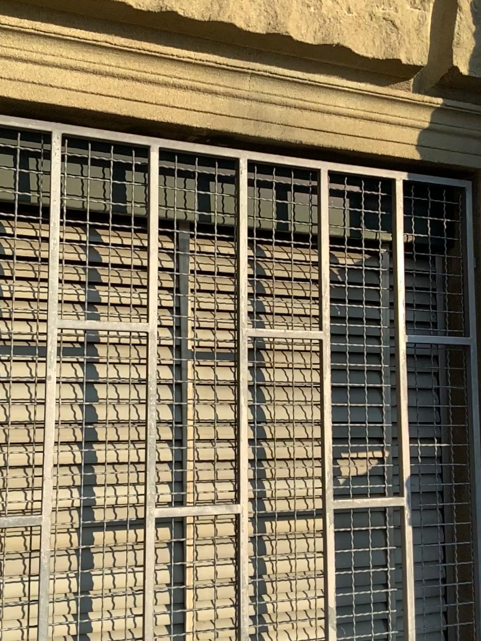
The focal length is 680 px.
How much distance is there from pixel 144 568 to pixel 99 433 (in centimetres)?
29

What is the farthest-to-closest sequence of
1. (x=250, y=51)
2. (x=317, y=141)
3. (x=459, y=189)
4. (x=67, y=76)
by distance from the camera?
(x=459, y=189) → (x=317, y=141) → (x=250, y=51) → (x=67, y=76)

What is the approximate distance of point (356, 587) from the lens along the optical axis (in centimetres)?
157

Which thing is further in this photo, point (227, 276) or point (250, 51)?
point (227, 276)

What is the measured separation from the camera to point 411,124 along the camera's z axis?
5.18 ft

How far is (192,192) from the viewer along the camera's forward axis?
147 cm

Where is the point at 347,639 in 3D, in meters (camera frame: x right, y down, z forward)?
(0.24, 0.72, 1.54)

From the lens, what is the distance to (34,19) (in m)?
1.27

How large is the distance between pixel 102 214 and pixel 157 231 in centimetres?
12

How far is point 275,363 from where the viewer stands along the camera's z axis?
60.5 inches

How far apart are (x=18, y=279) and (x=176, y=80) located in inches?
20.0

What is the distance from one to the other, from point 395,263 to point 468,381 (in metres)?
0.33

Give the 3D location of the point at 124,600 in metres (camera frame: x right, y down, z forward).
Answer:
(-0.23, 0.57, 1.37)

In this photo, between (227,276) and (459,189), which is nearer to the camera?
(227,276)

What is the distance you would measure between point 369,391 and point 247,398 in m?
0.32

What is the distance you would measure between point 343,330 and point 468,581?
2.14 feet

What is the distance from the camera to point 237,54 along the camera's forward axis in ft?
4.58

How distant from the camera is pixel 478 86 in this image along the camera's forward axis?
5.33 feet

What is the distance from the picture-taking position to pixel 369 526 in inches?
63.0

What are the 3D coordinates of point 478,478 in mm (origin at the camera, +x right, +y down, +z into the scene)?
(542, 360, 1556)

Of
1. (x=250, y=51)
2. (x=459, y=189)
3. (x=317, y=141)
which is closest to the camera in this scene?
(x=250, y=51)

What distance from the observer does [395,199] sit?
160 cm

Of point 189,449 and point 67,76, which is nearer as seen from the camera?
point 67,76
